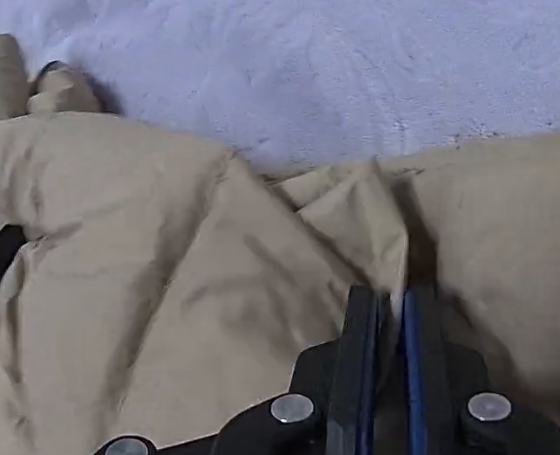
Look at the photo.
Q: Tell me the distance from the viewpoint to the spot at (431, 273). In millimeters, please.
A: 114 mm
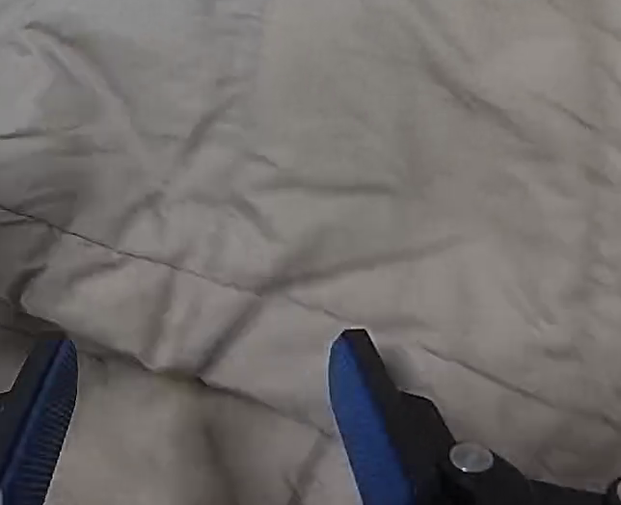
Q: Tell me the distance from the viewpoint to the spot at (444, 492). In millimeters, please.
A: 82 mm
